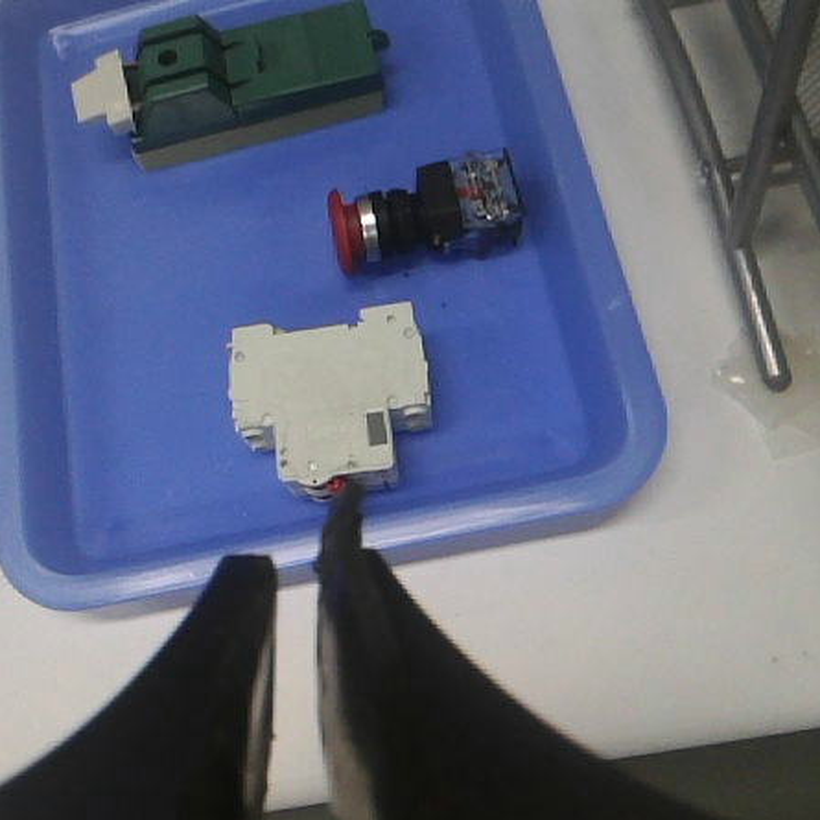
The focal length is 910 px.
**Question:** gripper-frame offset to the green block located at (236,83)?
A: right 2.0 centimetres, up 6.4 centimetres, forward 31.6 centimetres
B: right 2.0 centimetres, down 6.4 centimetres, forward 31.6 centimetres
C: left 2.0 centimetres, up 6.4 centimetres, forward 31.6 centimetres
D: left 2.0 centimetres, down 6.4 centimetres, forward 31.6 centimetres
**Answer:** C

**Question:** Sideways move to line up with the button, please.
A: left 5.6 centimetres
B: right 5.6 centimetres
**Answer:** B

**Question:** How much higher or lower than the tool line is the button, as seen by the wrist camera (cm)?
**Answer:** Up 1.8 centimetres.

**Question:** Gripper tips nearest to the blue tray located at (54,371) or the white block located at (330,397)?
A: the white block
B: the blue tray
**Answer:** A

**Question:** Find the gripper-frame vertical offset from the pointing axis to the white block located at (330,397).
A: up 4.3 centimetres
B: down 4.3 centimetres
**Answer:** B

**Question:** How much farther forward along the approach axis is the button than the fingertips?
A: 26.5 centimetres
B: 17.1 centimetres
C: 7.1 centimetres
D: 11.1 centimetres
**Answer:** A

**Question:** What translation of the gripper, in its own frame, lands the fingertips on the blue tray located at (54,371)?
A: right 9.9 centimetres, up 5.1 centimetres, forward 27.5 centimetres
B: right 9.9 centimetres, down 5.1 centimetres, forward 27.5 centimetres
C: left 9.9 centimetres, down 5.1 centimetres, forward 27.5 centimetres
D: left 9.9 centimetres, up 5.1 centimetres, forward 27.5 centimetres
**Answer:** C

